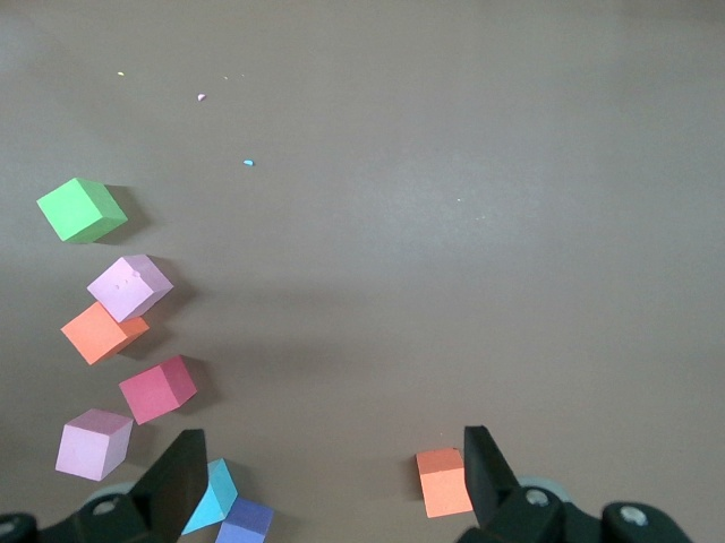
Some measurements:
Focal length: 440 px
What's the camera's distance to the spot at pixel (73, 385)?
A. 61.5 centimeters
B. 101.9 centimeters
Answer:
A. 61.5 centimeters
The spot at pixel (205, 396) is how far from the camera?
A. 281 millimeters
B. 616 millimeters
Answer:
B. 616 millimeters
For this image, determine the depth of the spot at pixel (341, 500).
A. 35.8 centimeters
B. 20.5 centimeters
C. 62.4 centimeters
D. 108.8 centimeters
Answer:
C. 62.4 centimeters
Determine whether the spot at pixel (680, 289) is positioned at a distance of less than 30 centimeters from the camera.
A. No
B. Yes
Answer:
A. No
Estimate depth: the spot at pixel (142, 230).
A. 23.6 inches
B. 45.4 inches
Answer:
A. 23.6 inches
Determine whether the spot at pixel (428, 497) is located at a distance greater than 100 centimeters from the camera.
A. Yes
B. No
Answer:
B. No
